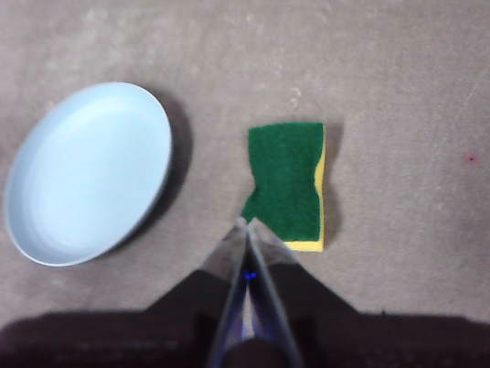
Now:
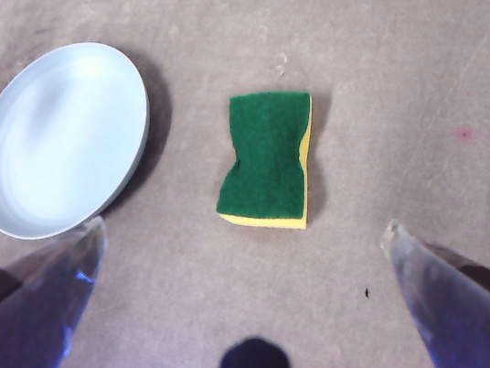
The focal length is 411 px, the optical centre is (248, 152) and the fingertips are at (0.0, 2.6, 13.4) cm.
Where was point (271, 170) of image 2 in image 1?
[288, 195]
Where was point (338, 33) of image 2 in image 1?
[348, 68]
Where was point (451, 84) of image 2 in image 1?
[456, 112]
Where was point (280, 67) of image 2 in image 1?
[294, 100]
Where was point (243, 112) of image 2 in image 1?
[261, 142]
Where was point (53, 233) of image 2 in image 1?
[81, 260]
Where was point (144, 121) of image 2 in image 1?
[168, 151]
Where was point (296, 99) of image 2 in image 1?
[310, 129]
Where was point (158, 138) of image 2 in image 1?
[180, 169]
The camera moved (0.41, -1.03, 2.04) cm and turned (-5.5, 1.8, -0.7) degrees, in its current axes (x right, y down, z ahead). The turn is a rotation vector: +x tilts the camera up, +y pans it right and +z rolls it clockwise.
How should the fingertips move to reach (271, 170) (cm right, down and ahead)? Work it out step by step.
In image 1: (288, 195)
Lens distortion: small
Corrected for the turn = (288, 195) rotated by (5.5, -1.8, 0.7) degrees = (275, 156)
Shift in y = 156 - 170 = -14 px
Pixels from centre = 156 - 152 = 4 px
Depth = (focal length · move down - pixels from centre · move ahead) / shift = (411 · (-1.03) - 4 · 2.04) / (-14) = (-423.33 - 8.16) / (-14) = -431.49 / (-14) = 30.8 cm
Right of the camera = (x - centre x) · depth / focal length = (271 - 248) · 30.8 / 411 = 1.7 cm
Down from the camera = (y - centre y) · depth / focal length = (170 - 152) · 30.8 / 411 = 1.3 cm
Offset = (right, down, depth) - fingertips = (1.7, 1.3, 30.8) - (0.0, 2.6, 13.4) = (1.7, -1.3, 17.4) cm
Between the fingers? no
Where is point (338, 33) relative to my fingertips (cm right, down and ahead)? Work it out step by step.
In image 1: (348, 68)
Lens distortion: small
Corrected for the turn = (348, 68) rotated by (5.5, -1.8, 0.7) degrees = (338, 28)
Shift in y = 28 - 33 = -5 px, too small to triangulate
Depth by eye ≈ 35.6 cm
Right of the camera = (x - centre x) · depth / focal length = (338 - 248) · 35.6 / 411 = 7.8 cm
Down from the camera = (y - centre y) · depth / focal length = (33 - 152) · 35.6 / 411 = -10.3 cm
Offset = (right, down, depth) - fingertips = (7.8, -10.3, 35.6) - (0.0, 2.6, 13.4) = (7.8, -12.9, 22.2) cm
Between the fingers? no
